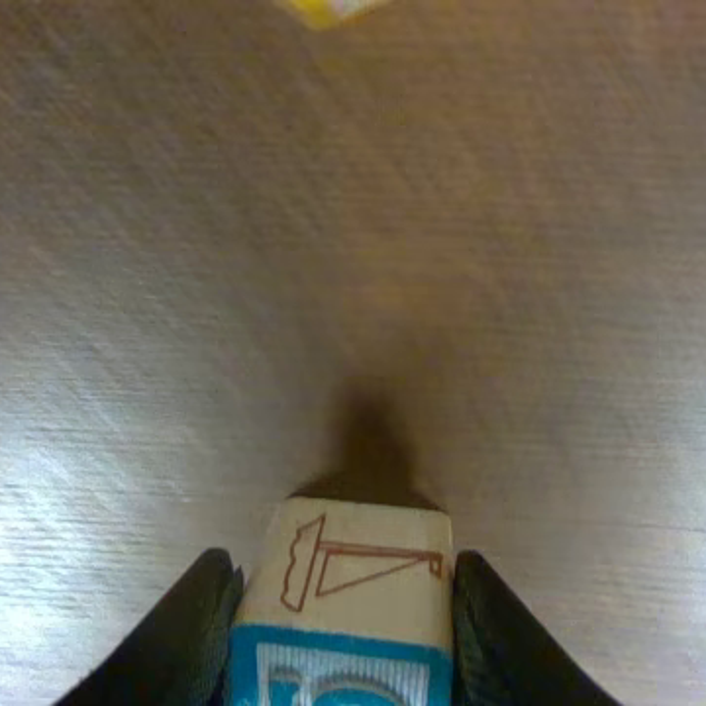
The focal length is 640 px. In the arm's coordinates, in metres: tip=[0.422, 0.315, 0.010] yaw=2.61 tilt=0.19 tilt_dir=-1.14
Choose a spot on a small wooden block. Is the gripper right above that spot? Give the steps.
Small wooden block: pixel (340, 636)
Where the gripper would land: (336, 584)
Gap right in the picture: about 0.002 m
Gap up in the picture: about 0.004 m
Picture right, in the arm's axes = (cos(yaw), sin(yaw)) = (cos(2.61), sin(2.61)) = (-0.862, 0.507)
Picture up, in the arm's axes = (-sin(yaw), cos(yaw)) = (-0.507, -0.862)
Move = gap right * picture right + gap up * picture up = 0.002 * (-0.862, 0.507) + 0.004 * (-0.507, -0.862) = (-0.004, -0.002) m
New position = tip + move = (0.422, 0.315) + (-0.004, -0.002) = (0.418, 0.313) m
Length of the move = sqrt((-0.004)^2 + (-0.002)^2) = 0.004 m
Lined up (within 0.02 m)? 0.004 < 0.02, so yes
